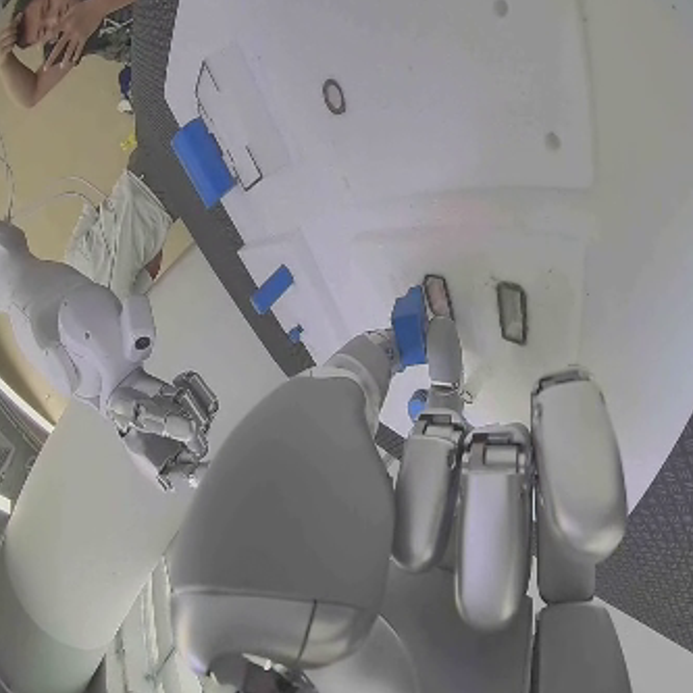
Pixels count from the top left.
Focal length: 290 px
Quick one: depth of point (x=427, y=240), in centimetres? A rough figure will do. Estimated at 11 cm.
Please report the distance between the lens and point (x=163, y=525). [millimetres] 1213 mm, roughly.
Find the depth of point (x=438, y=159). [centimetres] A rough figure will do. It's about 9 cm away.
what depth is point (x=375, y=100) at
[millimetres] That's 90 mm.
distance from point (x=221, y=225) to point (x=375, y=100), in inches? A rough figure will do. Best guess: 14 in.
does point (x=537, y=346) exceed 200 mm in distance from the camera no
